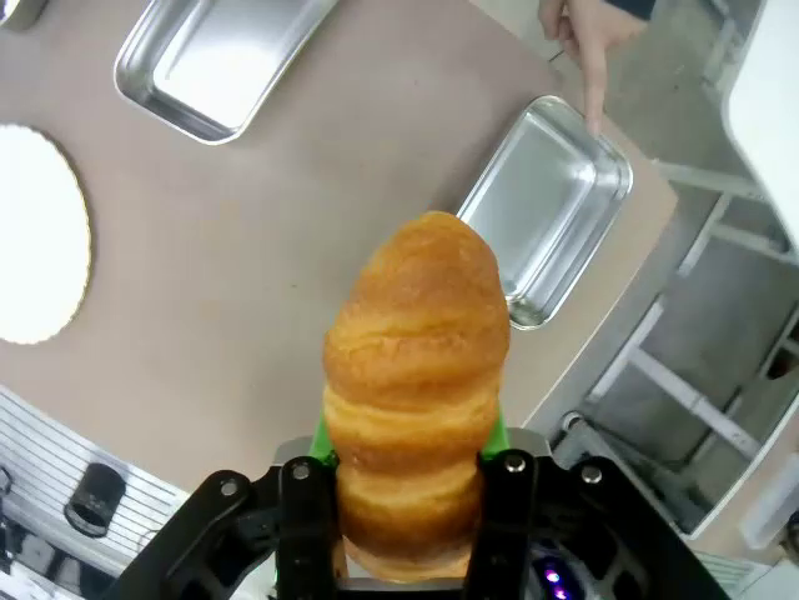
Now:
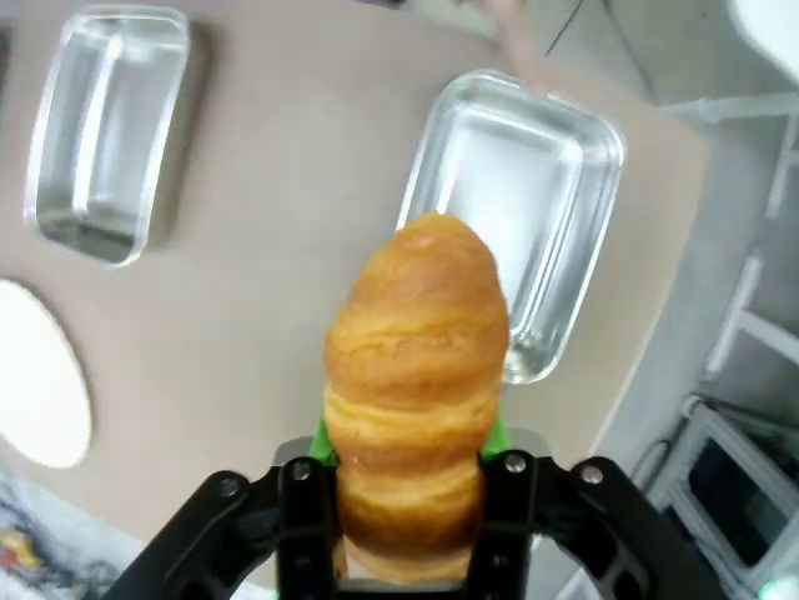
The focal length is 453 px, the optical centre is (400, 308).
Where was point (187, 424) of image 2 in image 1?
[196, 318]
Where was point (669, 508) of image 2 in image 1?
hidden
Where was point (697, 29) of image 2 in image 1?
[667, 98]
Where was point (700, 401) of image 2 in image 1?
[580, 419]
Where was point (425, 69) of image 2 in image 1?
[506, 77]
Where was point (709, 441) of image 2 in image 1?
[585, 456]
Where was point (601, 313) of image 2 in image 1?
[572, 297]
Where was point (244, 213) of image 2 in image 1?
[326, 137]
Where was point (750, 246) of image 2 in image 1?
[658, 294]
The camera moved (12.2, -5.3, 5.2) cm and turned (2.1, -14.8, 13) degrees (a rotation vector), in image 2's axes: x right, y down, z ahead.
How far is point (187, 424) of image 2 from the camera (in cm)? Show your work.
Same point in image 1: (196, 318)
Lens distortion: too large to triangulate
Depth by eye ≈ 38.5 cm
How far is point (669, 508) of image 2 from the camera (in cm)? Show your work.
Same point in image 1: hidden, so can't triangulate
Depth by eye ≈ 123.3 cm
